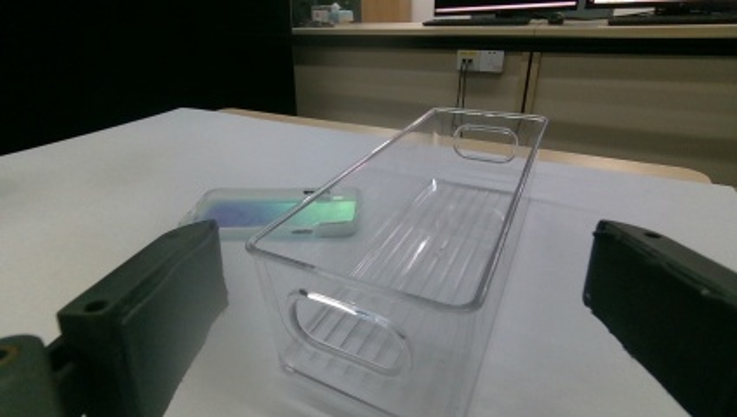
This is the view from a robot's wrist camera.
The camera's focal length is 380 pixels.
[request] Quick sanity check: the point at x=730, y=266 more than 40 centimetres out from the camera? Answer yes or no.
[reply] No.
[request] What's the distance from my viewpoint to the point at x=26, y=86 in centimetres? Tell me briefly.
[reply] 77.1 centimetres, roughly.
[request] I need to know if the point at x=571, y=127 is closer than 90 centimetres to the camera. Answer yes or no.
[reply] No.
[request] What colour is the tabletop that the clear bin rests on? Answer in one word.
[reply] White
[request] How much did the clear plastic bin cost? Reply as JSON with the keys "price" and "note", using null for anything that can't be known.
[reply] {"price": null, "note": "The price can't be told from the photo."}
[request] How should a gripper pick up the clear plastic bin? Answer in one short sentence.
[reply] Grip it gently by the rim or one of the handle cutouts and keep it level while lifting.
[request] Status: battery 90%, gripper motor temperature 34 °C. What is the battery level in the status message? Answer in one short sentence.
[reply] The battery level is 90%.
[request] What is the depth value of the bin at x=409, y=252 in centimetres? Tell me briefly.
[reply] It's roughly 27.2 centimetres from the lens.
